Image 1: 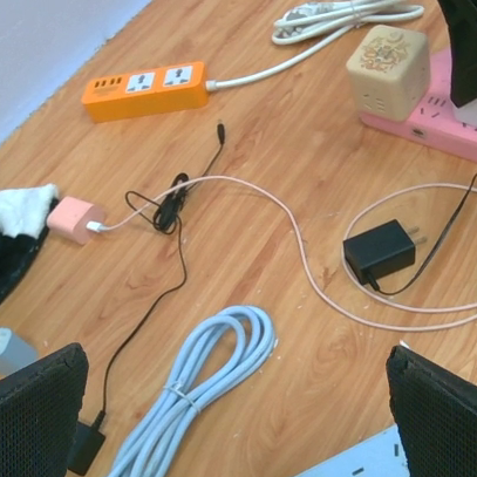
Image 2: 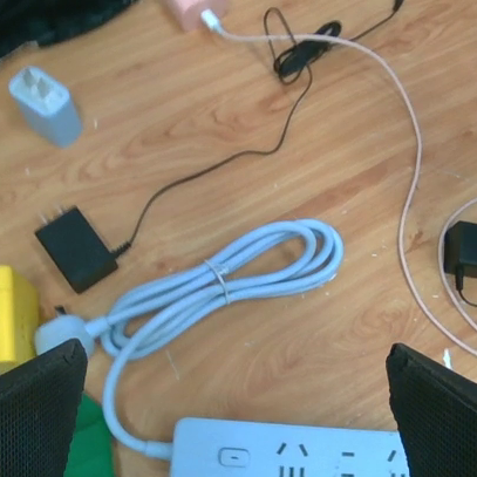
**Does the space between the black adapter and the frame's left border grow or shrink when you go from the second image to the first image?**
grow

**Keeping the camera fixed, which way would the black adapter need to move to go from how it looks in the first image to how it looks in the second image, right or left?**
left

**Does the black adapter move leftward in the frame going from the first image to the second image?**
yes

